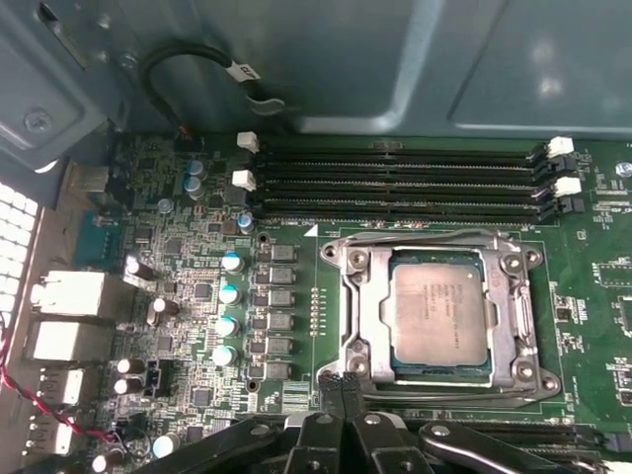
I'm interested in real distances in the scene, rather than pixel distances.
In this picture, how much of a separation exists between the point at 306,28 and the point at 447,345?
13.7cm

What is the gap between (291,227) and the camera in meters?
0.189

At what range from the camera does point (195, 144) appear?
203 mm

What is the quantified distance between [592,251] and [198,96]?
197mm

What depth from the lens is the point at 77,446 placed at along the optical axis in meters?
0.151

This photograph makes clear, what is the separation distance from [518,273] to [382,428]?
10.5cm

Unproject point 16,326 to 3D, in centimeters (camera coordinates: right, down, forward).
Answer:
(-11.0, 3.1, 14.3)

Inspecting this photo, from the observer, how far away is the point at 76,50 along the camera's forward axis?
131 millimetres

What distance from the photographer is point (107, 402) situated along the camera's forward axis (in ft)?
0.543

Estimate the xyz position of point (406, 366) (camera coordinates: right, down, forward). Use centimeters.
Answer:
(3.9, 5.3, 16.4)

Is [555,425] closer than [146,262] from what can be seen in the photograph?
Yes

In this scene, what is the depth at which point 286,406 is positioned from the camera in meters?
0.165

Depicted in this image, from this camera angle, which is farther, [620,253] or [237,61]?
[620,253]

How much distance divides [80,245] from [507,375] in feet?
0.635

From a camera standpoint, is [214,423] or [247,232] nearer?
[214,423]

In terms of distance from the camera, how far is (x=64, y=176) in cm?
16.6

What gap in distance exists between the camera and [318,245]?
7.31 inches
